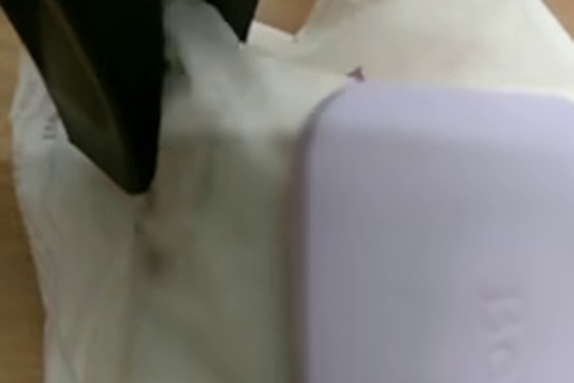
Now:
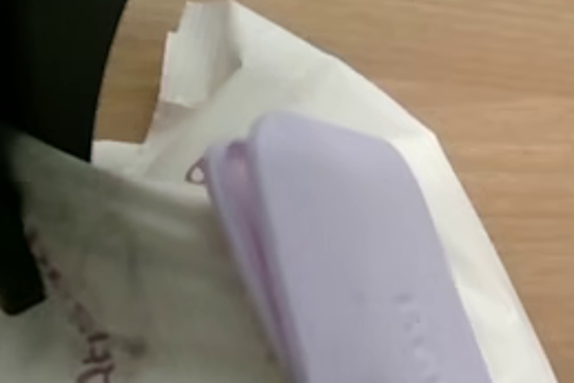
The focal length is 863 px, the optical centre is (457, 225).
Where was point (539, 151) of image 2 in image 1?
out of view
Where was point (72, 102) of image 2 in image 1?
out of view
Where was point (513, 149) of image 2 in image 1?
out of view
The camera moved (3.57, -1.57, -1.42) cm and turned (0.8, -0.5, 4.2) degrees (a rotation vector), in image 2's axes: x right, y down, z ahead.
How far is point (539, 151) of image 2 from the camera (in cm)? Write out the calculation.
Same point in image 1: out of view, so can't triangulate
Estimated depth ≈ 27.1 cm
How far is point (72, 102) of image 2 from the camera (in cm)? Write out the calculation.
Same point in image 1: out of view, so can't triangulate
Estimated depth ≈ 14.8 cm
